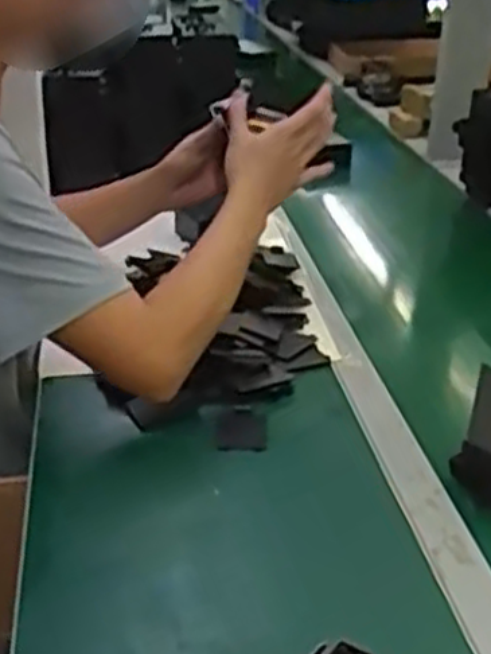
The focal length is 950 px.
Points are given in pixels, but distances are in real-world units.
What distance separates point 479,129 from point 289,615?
41.08 inches

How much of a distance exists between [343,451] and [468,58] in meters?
1.195

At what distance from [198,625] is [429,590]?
16.3cm

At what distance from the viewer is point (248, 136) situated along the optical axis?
106.2 cm

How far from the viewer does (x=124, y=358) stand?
2.792 ft

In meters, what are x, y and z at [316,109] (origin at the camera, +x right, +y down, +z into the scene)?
(0.075, -0.230, 1.043)

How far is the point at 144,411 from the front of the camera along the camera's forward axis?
89.8cm

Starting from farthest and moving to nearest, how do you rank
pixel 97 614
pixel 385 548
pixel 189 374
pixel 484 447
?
1. pixel 189 374
2. pixel 484 447
3. pixel 385 548
4. pixel 97 614

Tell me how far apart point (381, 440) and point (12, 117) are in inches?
25.82

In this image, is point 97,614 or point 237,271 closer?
point 97,614

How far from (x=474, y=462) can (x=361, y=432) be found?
0.403ft

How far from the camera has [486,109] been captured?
1.476 m

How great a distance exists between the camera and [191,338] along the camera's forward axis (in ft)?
2.863

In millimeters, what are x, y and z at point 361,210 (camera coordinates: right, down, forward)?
(210, -210, 1773)

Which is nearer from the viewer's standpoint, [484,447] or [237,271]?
[484,447]

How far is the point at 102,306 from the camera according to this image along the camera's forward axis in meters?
0.828

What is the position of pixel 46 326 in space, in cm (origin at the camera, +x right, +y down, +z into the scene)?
(-17.3, 0.0, 82.2)

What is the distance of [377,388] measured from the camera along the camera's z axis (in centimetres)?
100.6

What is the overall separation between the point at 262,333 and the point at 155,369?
0.201m

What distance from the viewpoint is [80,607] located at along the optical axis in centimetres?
63.8

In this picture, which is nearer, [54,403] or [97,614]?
[97,614]

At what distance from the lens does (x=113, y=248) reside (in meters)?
1.229

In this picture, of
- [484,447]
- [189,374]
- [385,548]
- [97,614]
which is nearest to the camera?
[97,614]
